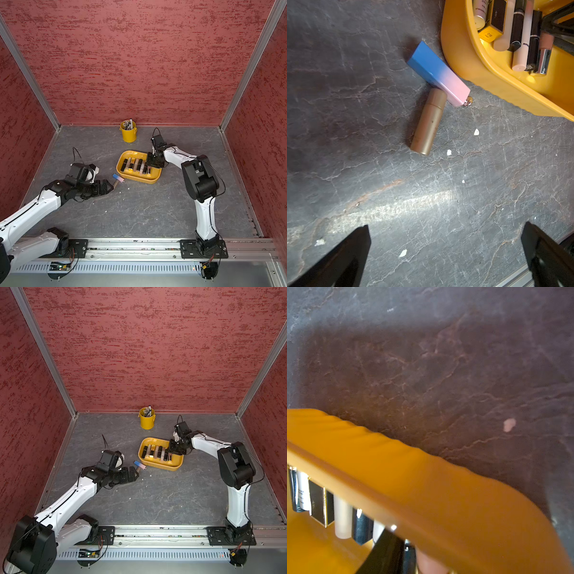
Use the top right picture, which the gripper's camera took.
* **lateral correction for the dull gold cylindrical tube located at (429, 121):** left
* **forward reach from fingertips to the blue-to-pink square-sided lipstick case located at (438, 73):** 0.111 m
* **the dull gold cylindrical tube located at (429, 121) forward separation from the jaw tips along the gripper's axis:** 0.091 m
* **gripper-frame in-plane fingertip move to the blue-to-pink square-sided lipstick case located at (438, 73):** left 0.008 m and up 0.073 m
